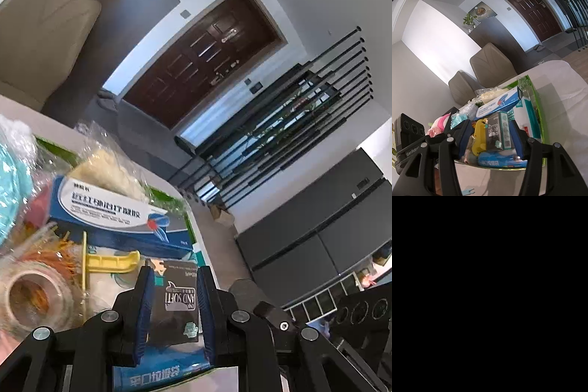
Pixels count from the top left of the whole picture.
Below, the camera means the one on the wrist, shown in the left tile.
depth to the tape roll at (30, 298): 8.3 cm
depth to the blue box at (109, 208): 18.1 cm
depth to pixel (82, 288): 11.6 cm
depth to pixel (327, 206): 193.9 cm
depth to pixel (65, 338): 6.1 cm
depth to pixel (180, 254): 21.5 cm
